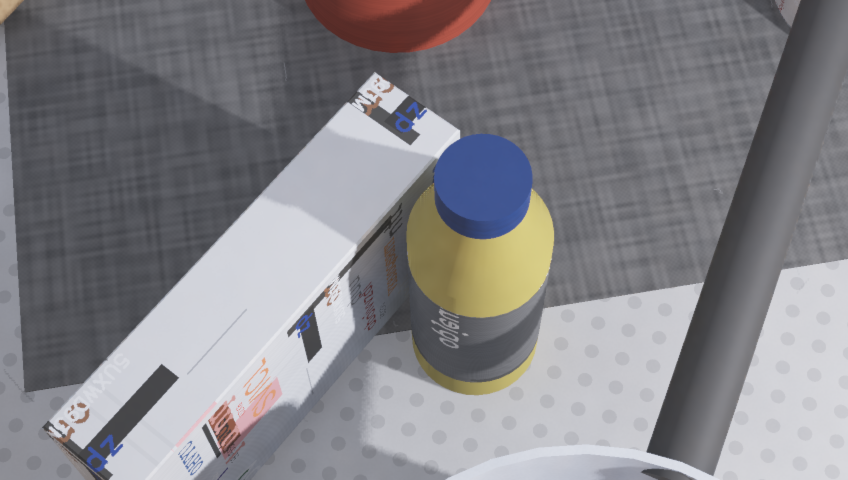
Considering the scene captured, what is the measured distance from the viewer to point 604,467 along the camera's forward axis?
45.4 centimetres

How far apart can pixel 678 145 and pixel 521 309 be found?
0.483 feet

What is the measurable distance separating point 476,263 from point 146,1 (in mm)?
248

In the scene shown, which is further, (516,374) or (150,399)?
(516,374)

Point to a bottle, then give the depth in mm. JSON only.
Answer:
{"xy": [478, 266], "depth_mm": 456}

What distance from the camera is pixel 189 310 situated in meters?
0.469

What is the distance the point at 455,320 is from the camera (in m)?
0.484

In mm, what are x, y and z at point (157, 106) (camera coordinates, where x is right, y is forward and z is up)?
(-112, 606, 56)

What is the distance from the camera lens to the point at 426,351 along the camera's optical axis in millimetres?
531

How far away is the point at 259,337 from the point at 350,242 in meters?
0.044

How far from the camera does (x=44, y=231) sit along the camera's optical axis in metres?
0.582

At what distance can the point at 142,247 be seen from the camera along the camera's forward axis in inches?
22.79

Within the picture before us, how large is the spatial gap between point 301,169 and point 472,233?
3.06 inches

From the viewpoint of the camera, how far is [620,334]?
0.562 meters

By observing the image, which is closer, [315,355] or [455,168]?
[455,168]

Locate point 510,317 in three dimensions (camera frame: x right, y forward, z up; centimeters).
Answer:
(2.9, 48.4, -2.6)

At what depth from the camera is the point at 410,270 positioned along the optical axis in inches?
19.13
